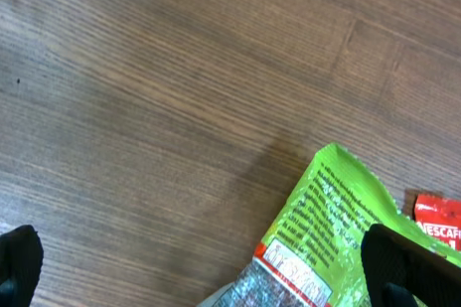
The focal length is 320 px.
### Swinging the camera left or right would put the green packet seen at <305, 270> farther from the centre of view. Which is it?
left

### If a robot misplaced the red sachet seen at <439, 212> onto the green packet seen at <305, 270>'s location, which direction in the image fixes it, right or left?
right

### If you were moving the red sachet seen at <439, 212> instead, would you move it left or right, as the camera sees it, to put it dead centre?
left

